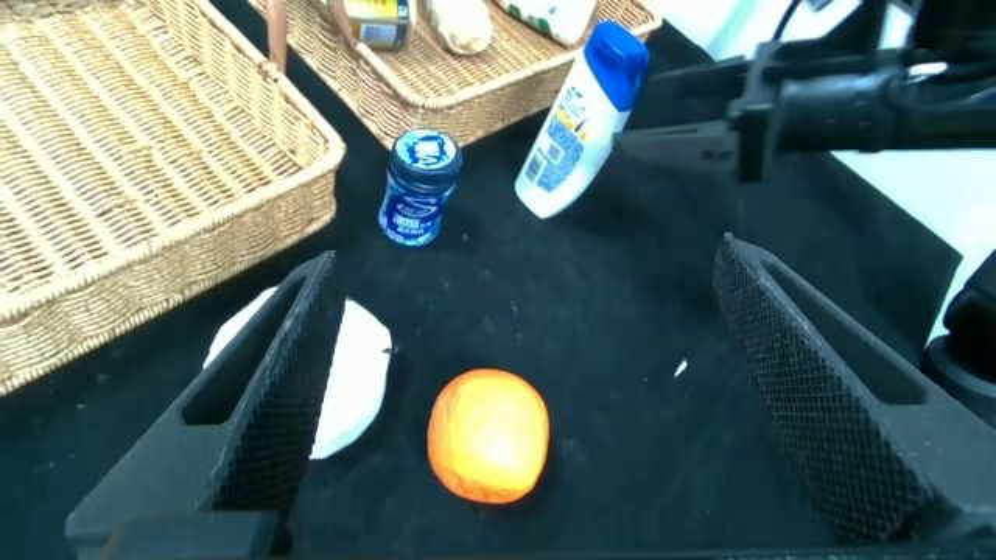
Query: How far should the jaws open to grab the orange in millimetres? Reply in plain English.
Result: Looks like 69 mm.
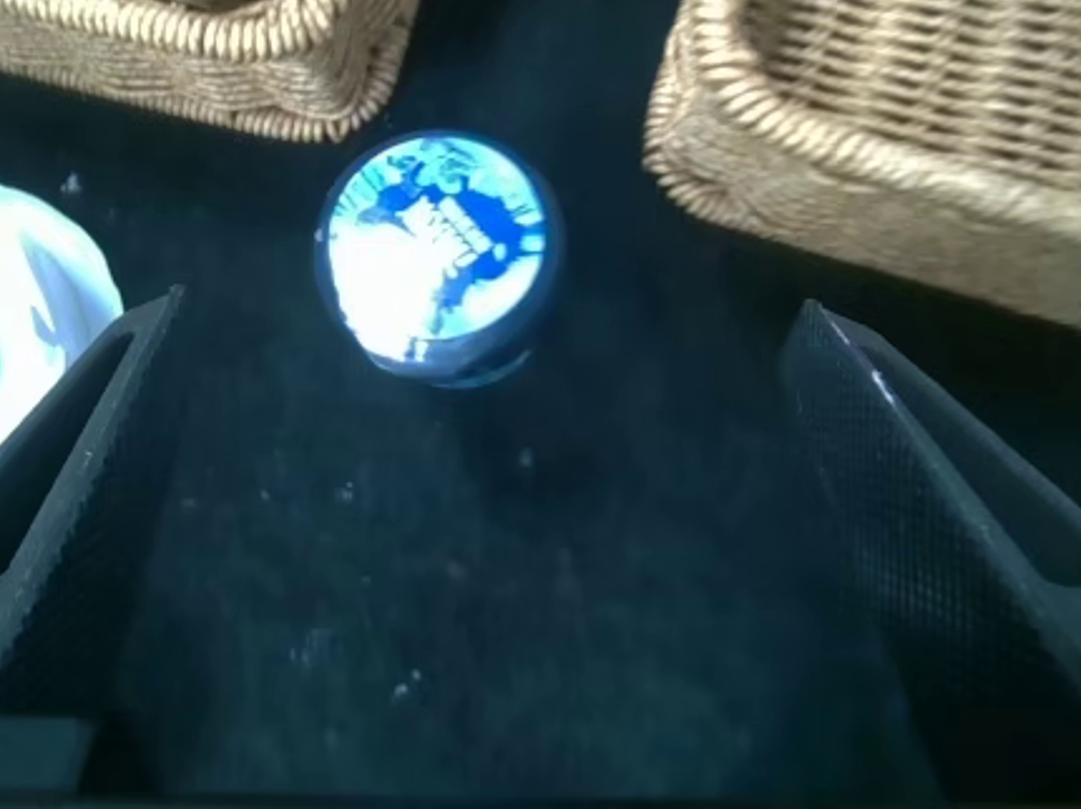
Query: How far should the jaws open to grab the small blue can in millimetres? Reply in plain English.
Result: Looks like 44 mm.
